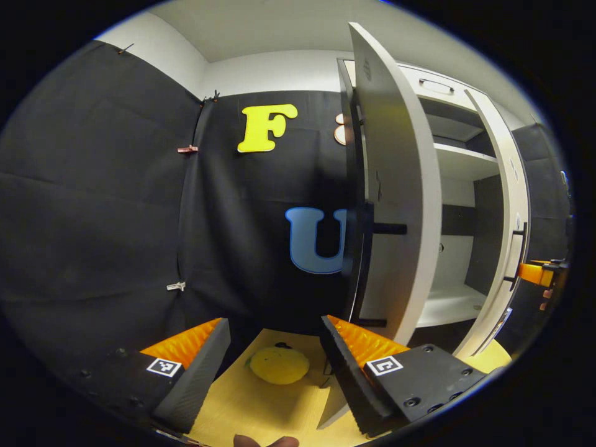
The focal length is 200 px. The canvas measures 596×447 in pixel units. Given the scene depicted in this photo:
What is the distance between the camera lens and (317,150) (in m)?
0.863

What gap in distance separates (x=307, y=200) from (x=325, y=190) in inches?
3.66

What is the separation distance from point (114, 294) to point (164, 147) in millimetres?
702

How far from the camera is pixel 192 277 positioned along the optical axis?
2.727 feet

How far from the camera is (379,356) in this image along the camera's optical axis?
0.077 meters

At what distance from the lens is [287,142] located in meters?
0.874

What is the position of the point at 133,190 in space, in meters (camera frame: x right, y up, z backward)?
(-0.584, 0.140, -0.526)

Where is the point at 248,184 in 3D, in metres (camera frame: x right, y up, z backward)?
(-0.229, 0.209, -0.883)

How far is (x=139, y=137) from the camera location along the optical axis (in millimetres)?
503

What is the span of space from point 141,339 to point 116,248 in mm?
451

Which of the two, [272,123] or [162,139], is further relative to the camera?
[272,123]

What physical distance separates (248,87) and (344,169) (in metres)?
0.810

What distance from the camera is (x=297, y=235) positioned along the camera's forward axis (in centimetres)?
87.0

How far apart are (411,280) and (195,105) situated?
1.192 meters

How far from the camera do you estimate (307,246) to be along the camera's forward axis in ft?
2.844

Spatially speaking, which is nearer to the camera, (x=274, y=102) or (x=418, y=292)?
(x=418, y=292)

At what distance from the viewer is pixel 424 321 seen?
35.4 centimetres

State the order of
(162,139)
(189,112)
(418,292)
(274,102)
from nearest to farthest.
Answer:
1. (418,292)
2. (162,139)
3. (189,112)
4. (274,102)

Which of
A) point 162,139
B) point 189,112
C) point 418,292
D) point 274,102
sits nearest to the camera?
point 418,292

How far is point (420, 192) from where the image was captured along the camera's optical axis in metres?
0.120

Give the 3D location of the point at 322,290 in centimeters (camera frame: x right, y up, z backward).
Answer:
(11.9, -34.5, -85.9)

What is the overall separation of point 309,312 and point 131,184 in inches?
38.81

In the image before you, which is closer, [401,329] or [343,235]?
[401,329]
